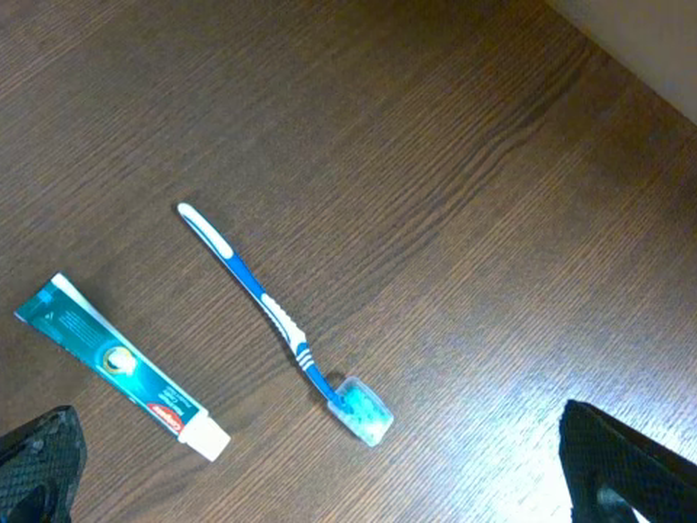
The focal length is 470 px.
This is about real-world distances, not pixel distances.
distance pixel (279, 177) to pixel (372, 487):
20 cm.
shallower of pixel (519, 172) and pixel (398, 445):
Pixel (398, 445).
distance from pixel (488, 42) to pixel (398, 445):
30 cm.
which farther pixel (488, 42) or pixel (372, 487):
Pixel (488, 42).
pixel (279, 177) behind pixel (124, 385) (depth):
6 cm.
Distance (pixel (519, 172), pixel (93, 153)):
29 cm.
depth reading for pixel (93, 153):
30 cm.
